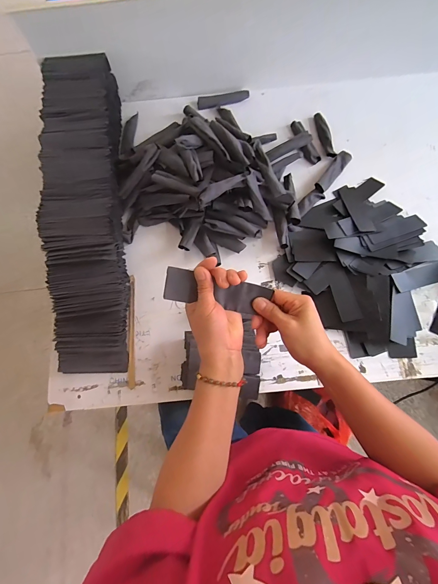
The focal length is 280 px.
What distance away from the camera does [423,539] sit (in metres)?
0.226

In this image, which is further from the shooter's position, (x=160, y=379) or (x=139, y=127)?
(x=139, y=127)

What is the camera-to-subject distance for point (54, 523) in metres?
1.304

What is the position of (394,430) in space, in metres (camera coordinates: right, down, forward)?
(0.216, 0.170, 0.347)

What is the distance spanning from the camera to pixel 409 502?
266mm

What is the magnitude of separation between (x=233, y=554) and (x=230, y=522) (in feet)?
0.178

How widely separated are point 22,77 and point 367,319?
2433mm

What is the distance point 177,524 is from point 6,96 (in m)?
2.478

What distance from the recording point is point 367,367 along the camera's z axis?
0.662 meters

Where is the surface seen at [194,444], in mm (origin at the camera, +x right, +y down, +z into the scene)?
(-30, 187, 346)

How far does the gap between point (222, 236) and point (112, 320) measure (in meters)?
0.332

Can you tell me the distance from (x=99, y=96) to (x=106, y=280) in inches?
18.14

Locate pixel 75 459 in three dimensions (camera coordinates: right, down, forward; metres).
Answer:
(-0.678, 0.790, 1.334)

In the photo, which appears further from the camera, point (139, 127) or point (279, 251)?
point (139, 127)

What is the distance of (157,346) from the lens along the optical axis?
684 mm

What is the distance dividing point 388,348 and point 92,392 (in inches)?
27.25

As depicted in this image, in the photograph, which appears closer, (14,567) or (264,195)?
(264,195)

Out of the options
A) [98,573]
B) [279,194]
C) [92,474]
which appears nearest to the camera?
[98,573]

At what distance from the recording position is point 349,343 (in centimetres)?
66.7

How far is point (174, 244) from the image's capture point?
0.751 metres

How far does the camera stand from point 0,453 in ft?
4.957

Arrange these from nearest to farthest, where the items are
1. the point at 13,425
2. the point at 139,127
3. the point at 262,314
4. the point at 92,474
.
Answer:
the point at 262,314 < the point at 139,127 < the point at 92,474 < the point at 13,425

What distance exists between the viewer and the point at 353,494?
11.00 inches
